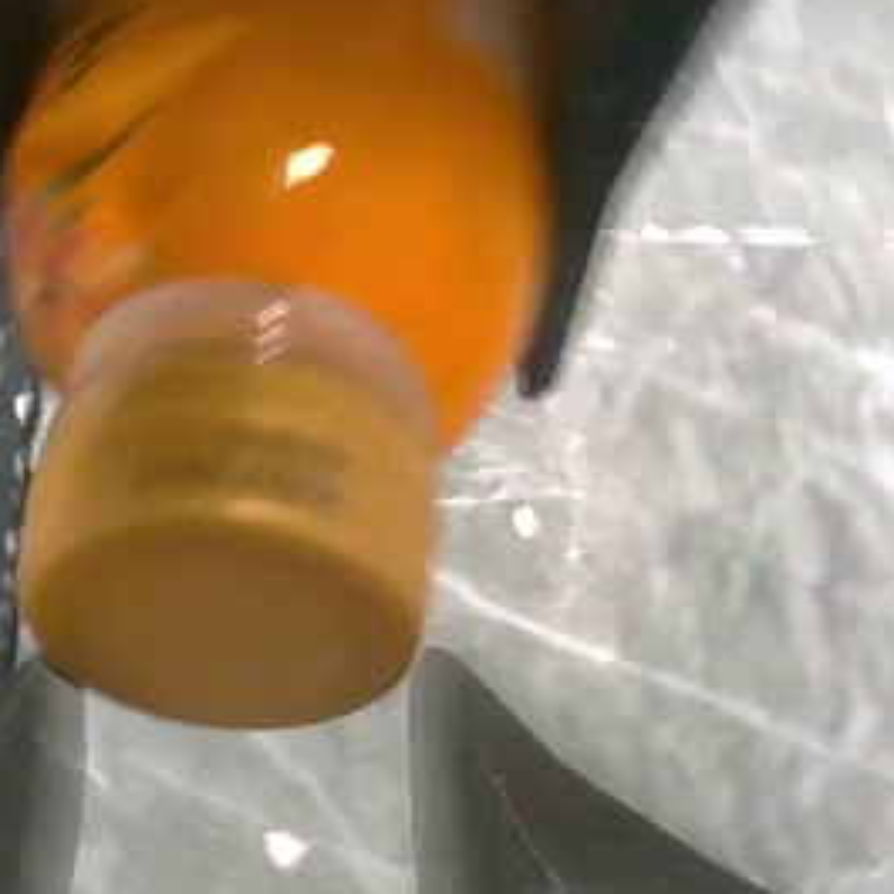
Query: Using the usual image convention with the origin at the top-left corner, which has a greater row index: the bottle seen at (274,187) or the cap seen at (231,517)?
Result: The cap
Query: Does the cap seen at (231,517) come after or before the image centre in a left-to-right scan?
Result: Before
